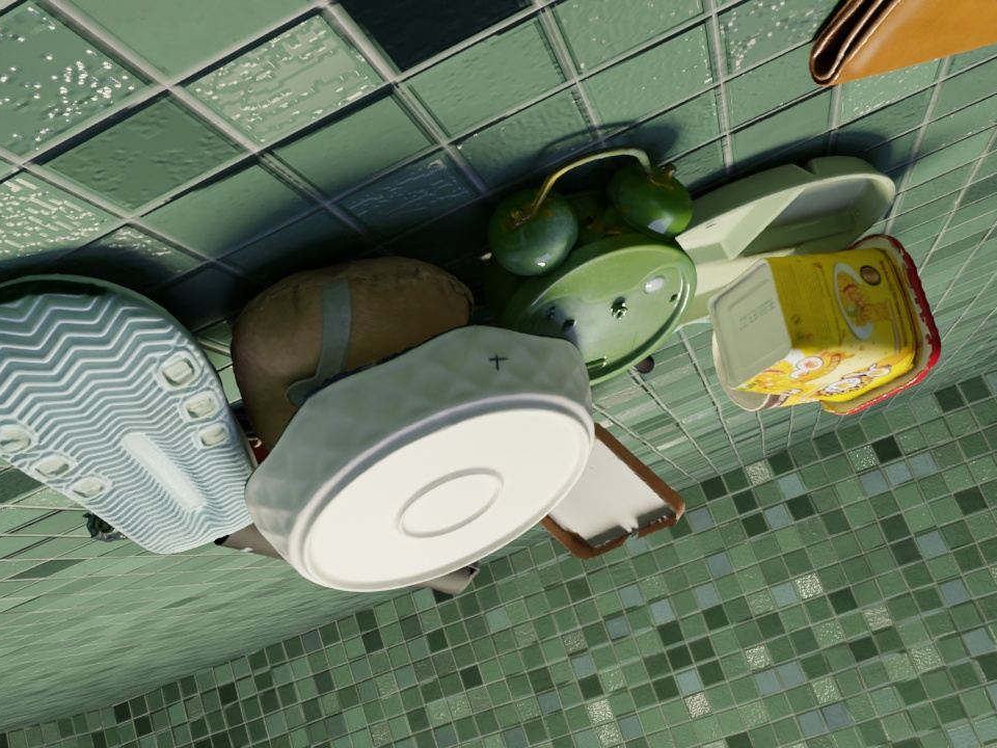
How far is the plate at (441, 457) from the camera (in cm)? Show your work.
Edges: (254, 525), (589, 375)
Physical size ≈ 20.3 cm
Size in pixels = √((589 − 254)² + (525 − 375)²) = 367 px
Focal length ≈ 950 px
Depth = focal length × physical size ÷ size in pixels = 950 × 20.3 ÷ 367 = 52.5 cm
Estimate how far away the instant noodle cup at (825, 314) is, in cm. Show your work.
Edges: (713, 328), (937, 328)
Physical size ≈ 16.4 cm
Size in pixels = 937 − 713 = 224 px
Depth = focal length × physical size ÷ size in pixels = 950 × 16.4 ÷ 224 = 69.6 cm
